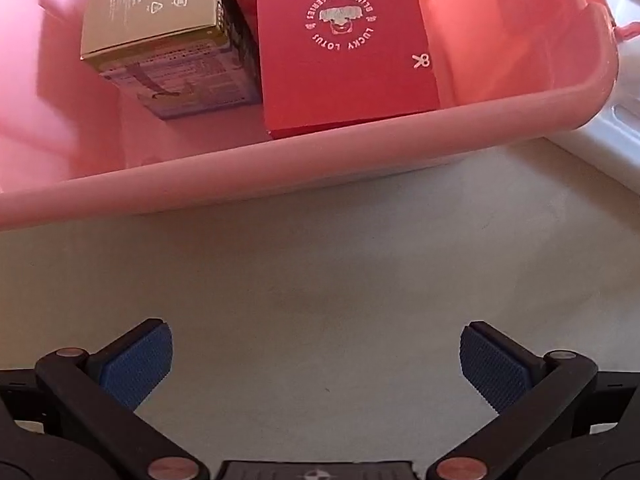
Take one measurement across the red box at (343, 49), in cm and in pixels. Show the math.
Actual size ~ 7.0 cm
Edge pixels: (260, 65), (426, 35)
Apparent size = sqrt((426 - 260)**2 + (65 - 35)**2) = 169 px
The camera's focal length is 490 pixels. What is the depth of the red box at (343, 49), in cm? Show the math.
Distance = focal length * actual size / apparent size = 490 * 7.0 / 169 = 20.3 cm
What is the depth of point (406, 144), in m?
0.147
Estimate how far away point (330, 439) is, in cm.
29.1
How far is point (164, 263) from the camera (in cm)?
31.5
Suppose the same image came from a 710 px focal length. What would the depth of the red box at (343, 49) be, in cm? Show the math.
Distance = focal length * actual size / apparent size = 710 * 7.0 / 169 = 29.4 cm
